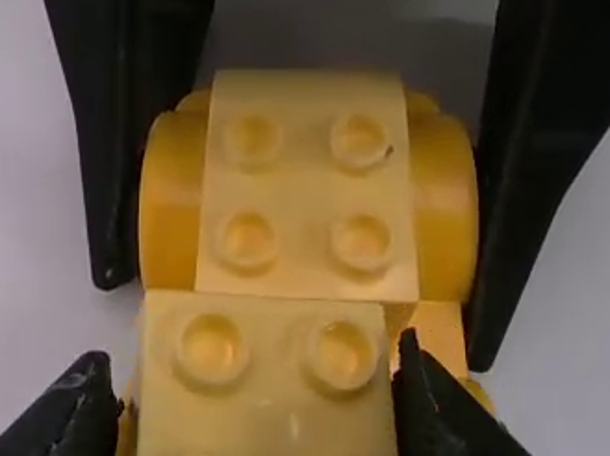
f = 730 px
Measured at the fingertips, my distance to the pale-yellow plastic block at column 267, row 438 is 0.9 cm.
